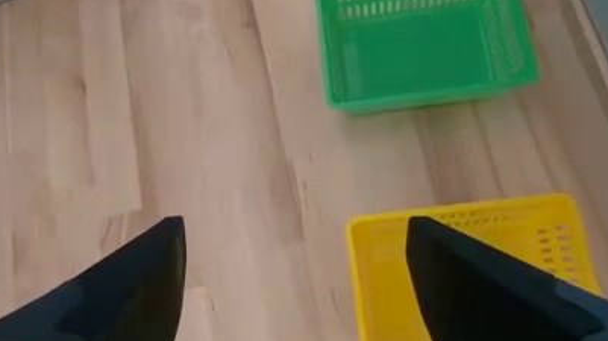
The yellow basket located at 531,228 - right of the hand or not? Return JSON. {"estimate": true}
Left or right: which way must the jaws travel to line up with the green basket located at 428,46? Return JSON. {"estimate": "right"}
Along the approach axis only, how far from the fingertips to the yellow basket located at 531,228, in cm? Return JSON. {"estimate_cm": 23.2}
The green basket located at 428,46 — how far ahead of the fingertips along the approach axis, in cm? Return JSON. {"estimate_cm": 34.0}
